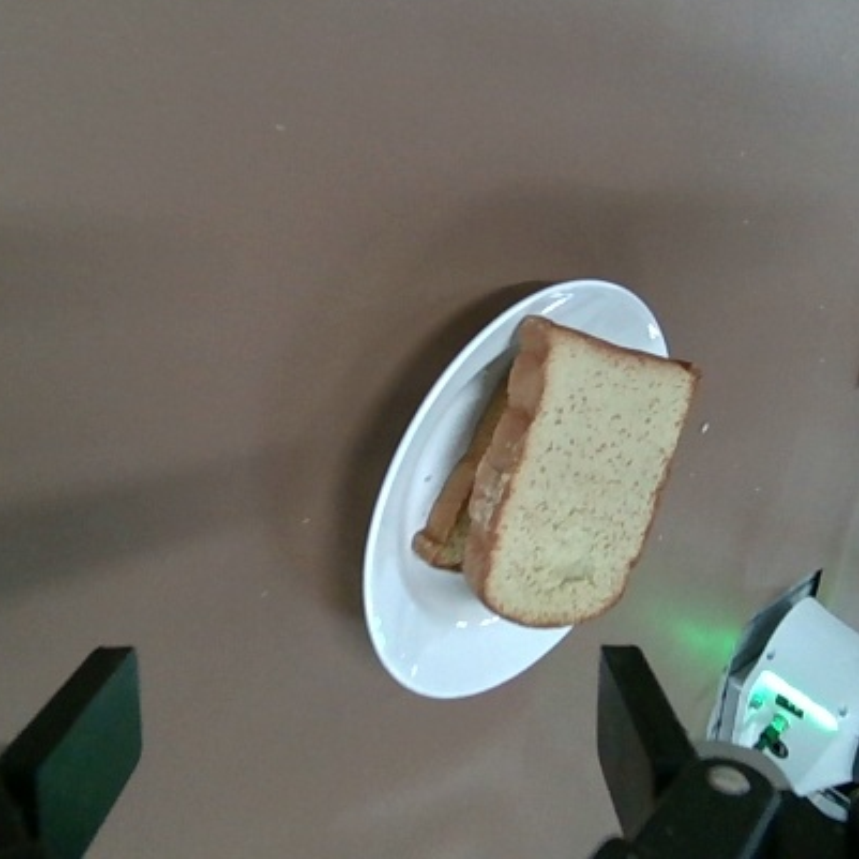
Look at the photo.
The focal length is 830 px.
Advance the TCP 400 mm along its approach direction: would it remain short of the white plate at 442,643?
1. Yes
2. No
2
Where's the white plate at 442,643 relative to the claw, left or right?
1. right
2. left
1
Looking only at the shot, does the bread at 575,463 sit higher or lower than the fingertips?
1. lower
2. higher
2
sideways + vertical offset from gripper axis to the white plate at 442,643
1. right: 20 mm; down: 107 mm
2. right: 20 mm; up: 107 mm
1
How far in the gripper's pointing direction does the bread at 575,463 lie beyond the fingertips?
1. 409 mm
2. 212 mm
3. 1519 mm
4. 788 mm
2
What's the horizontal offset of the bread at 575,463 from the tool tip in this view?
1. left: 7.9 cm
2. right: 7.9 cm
2
